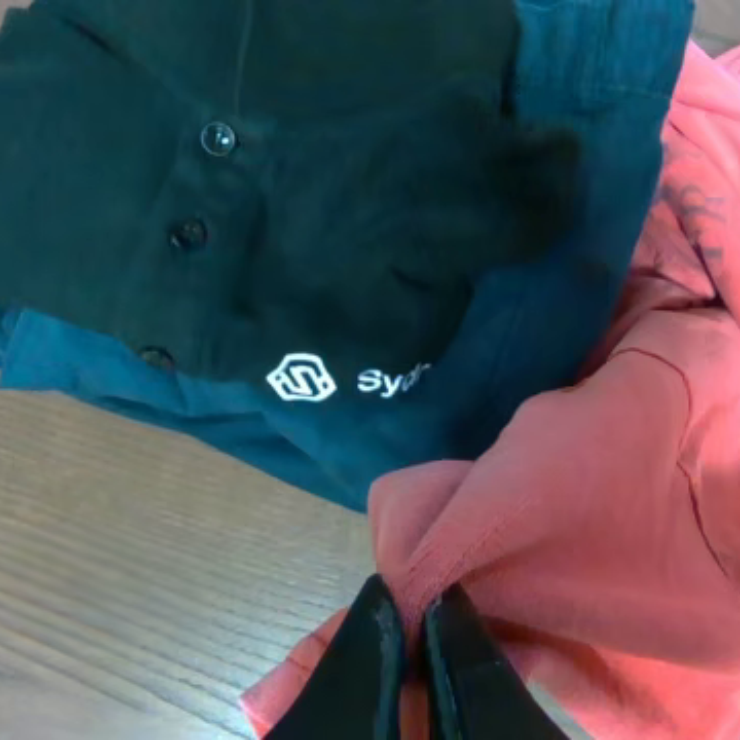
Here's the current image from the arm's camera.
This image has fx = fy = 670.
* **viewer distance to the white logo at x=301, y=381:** 23.4 centimetres
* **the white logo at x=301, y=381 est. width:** 2.0 centimetres
